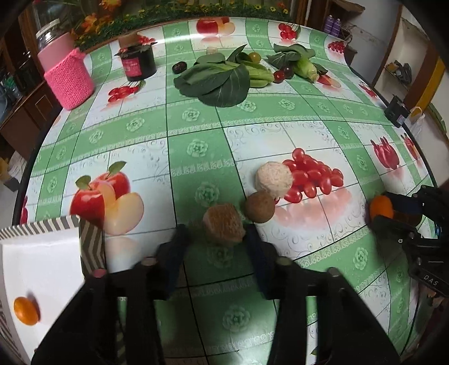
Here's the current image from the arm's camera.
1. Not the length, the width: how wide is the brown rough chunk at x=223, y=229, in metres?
About 0.03 m
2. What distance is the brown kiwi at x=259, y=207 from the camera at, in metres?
About 0.12 m
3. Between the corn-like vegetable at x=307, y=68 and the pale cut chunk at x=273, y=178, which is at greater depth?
The corn-like vegetable
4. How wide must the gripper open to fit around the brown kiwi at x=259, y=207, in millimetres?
About 24 mm
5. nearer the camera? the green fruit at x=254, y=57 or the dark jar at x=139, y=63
The dark jar
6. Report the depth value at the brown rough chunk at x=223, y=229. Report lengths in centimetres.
About 11 cm
